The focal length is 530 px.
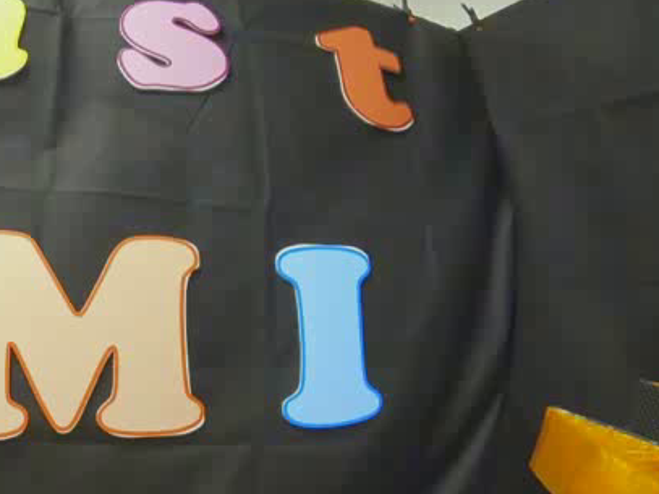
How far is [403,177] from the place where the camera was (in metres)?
0.931

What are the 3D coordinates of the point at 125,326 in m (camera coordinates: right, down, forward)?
(-0.255, 0.114, 0.607)

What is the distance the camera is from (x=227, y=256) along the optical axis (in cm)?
70.8

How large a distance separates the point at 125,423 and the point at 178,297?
0.657 ft

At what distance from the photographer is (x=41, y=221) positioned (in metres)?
0.584

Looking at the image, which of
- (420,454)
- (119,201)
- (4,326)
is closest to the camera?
(4,326)

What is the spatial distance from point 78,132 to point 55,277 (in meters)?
0.239

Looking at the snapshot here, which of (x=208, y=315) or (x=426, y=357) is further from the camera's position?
(x=426, y=357)

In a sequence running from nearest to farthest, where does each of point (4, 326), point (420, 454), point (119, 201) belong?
point (4, 326) < point (119, 201) < point (420, 454)

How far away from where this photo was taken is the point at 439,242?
0.913 m

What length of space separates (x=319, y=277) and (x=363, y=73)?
0.477 meters

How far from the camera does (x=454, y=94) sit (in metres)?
1.068

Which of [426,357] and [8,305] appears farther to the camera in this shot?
[426,357]

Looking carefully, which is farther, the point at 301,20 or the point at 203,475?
the point at 301,20

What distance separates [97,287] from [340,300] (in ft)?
1.181

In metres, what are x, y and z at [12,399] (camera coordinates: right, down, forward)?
(-0.374, 0.213, 0.514)

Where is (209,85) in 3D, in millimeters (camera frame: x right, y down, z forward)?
(-166, -291, 781)

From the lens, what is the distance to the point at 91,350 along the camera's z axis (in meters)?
0.578

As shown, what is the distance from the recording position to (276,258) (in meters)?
0.748

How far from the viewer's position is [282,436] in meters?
0.695

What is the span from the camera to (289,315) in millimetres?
742

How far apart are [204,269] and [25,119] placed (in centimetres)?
34.6

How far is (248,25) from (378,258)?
0.500 metres
